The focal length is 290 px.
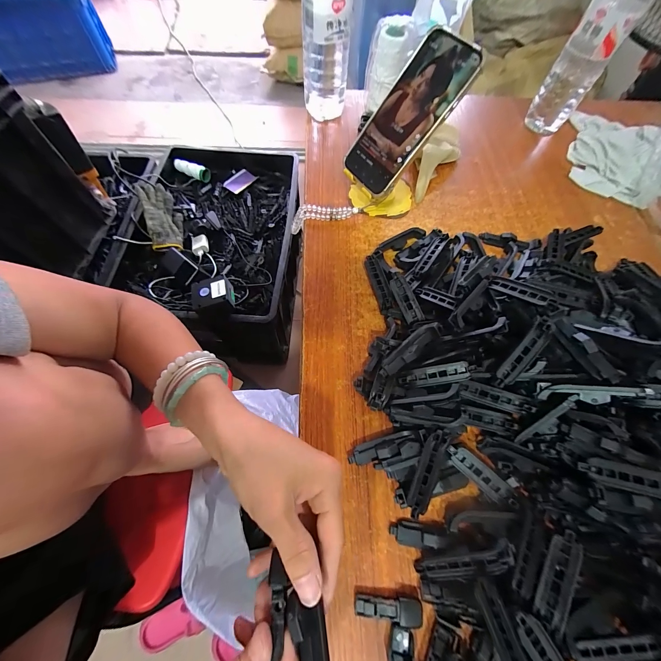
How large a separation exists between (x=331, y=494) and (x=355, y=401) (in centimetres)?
12.1

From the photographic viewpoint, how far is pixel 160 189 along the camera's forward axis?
781 millimetres

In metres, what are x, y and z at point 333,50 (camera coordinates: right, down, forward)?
(0.005, -0.404, 0.412)

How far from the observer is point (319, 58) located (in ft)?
1.347

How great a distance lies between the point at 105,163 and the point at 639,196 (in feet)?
4.111

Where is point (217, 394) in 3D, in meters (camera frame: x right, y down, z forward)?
(-0.083, 0.047, 0.208)

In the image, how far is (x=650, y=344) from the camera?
22.7 cm

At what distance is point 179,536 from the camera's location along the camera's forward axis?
1.318 feet

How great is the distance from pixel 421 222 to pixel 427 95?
14.1 cm

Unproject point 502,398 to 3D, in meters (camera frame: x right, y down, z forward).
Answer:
(0.163, 0.064, 0.270)

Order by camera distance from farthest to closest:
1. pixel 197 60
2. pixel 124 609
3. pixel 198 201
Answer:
pixel 197 60 → pixel 198 201 → pixel 124 609

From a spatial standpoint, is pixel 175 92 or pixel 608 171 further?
pixel 175 92

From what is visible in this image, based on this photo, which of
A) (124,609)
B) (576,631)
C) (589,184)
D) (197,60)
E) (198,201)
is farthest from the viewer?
(197,60)

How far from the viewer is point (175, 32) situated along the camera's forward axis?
193.7cm

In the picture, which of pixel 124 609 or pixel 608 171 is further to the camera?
pixel 608 171

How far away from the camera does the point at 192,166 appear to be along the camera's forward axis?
88.7 cm

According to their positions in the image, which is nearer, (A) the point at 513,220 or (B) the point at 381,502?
(B) the point at 381,502

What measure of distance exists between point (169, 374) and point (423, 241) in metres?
0.324

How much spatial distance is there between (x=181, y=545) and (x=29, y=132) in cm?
79.6

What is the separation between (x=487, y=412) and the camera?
276 mm

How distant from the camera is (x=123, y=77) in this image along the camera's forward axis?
5.270 feet

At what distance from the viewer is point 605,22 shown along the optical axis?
38.8 cm

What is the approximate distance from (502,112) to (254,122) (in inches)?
51.81
